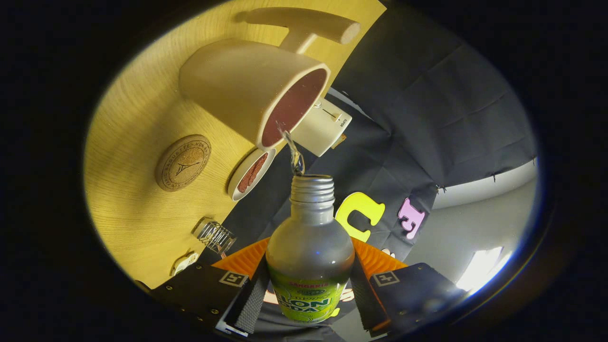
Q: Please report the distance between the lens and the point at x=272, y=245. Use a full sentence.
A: The distance from the camera to the point at x=272, y=245 comes out to 9.7 centimeters.
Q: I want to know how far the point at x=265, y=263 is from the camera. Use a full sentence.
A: From the viewpoint of this photo, the point at x=265, y=263 is 9.7 centimeters away.
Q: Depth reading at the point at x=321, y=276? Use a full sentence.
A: Looking through the camera, the point at x=321, y=276 is about 8.0 centimeters away.
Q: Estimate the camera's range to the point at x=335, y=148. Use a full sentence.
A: The distance from the camera to the point at x=335, y=148 comes out to 80.7 centimeters.
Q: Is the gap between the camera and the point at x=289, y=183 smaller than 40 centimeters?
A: no
